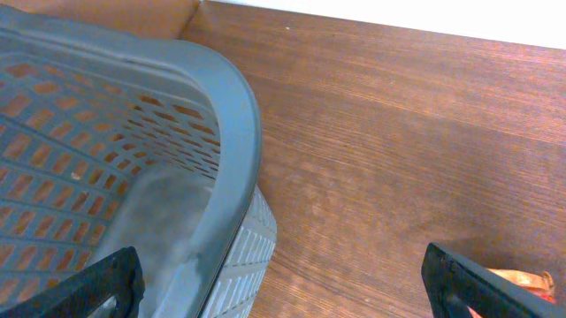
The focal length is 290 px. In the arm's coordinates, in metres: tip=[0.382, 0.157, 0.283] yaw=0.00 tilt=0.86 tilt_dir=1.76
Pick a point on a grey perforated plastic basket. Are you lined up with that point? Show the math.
Grey perforated plastic basket: at (122, 104)
Spot straight below the gripper: (332, 272)
Offset right in the image ≈ -0.158 m
Offset up in the image ≈ 0.130 m
Image right, in the arm's axes = (cos(yaw), sin(yaw)) = (cos(0.00), sin(0.00)) = (1.000, 0.000)
Image up, in the arm's axes = (-sin(yaw), cos(yaw)) = (0.000, 1.000)
Move = offset right × image right + offset up × image up = -0.158 × (1.000, 0.000) + 0.130 × (0.000, 1.000) = (-0.158, 0.130) m
Goal = tip + move = (0.382, 0.157) + (-0.158, 0.130) = (0.224, 0.287) m
Distance to move = √((-0.158)² + 0.130²) = 0.205 m
Lined up (within 0.02 m)? 0.205 ≥ 0.02, so no
